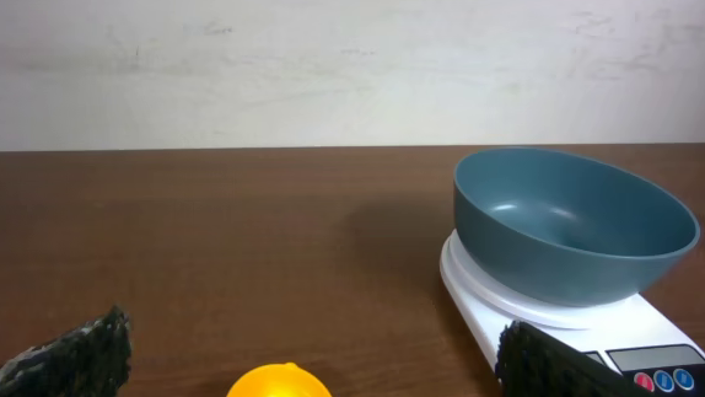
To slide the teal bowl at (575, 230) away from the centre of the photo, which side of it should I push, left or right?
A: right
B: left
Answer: B
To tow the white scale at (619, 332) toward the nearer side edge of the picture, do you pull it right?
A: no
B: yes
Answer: B
